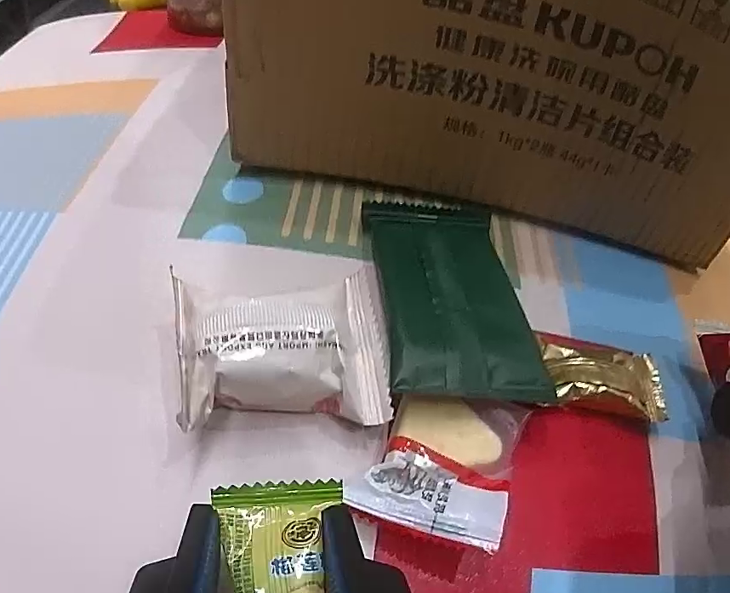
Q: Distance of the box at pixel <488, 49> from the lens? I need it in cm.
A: 16.7
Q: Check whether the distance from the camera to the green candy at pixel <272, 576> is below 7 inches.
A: yes
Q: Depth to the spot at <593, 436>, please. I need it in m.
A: 0.162
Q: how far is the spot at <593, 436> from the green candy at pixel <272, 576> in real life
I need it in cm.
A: 11.7
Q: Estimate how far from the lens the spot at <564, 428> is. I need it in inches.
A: 6.4
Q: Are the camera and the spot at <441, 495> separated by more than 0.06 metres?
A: yes
